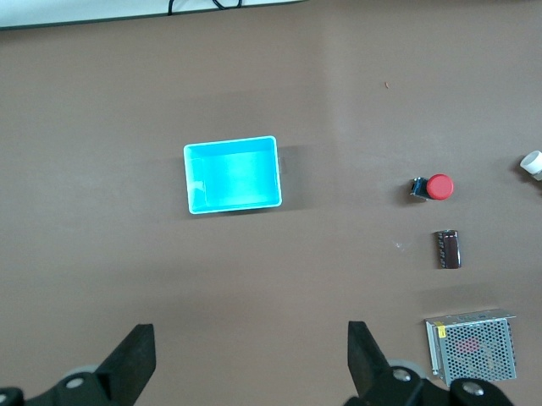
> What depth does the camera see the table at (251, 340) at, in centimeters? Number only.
57.5
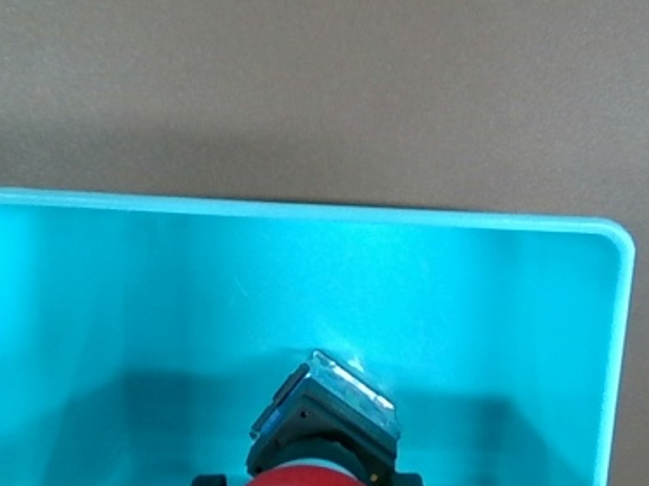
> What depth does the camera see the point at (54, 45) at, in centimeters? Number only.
20.9
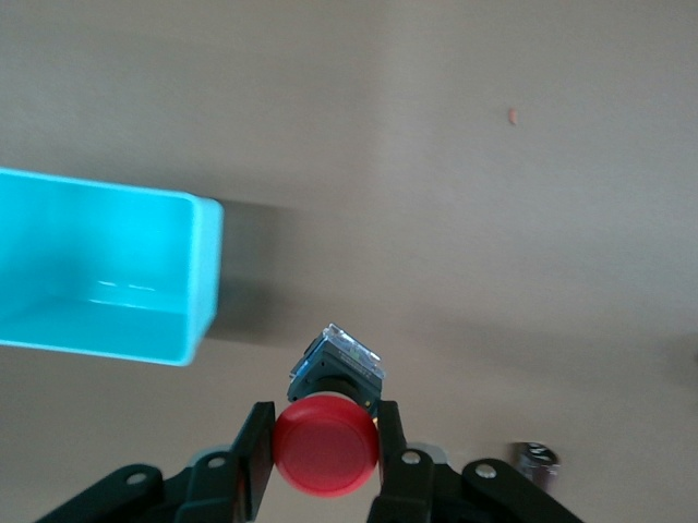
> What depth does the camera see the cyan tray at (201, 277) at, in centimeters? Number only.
27.1
